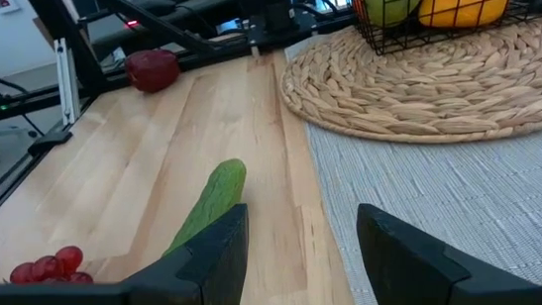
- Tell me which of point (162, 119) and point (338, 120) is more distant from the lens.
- Point (162, 119).
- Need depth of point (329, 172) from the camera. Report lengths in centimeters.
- 27.5 centimeters.
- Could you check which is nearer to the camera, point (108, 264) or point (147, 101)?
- Point (108, 264).
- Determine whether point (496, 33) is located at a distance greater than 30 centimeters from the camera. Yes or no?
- Yes.
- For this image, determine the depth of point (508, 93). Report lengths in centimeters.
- 28.2 centimeters.
